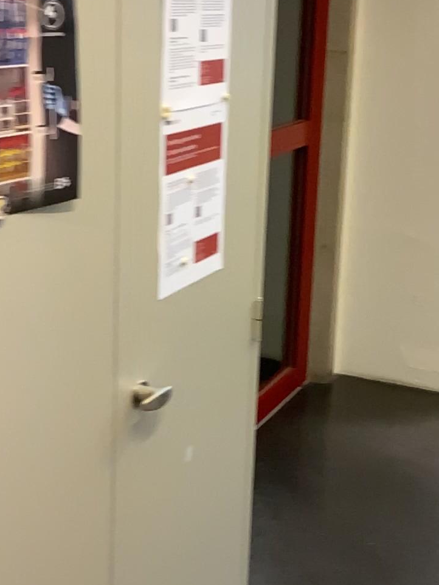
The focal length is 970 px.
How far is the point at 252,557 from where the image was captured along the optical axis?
2.79 metres

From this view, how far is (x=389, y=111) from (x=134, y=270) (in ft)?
8.14

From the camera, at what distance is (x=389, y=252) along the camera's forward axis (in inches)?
152

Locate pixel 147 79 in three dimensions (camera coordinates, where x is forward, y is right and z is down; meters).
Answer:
(1.36, -0.10, -0.30)

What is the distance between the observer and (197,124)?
1549mm

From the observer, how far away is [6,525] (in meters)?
1.29

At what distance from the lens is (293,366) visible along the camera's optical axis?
12.7ft

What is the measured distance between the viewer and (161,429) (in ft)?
5.33

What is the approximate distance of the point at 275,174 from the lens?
371 centimetres

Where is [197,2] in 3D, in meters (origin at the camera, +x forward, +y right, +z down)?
(1.48, -0.03, -0.45)

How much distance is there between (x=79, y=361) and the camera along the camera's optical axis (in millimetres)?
1366

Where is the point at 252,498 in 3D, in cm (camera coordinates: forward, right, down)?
(312, 11, 65)

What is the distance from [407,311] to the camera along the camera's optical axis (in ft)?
12.8
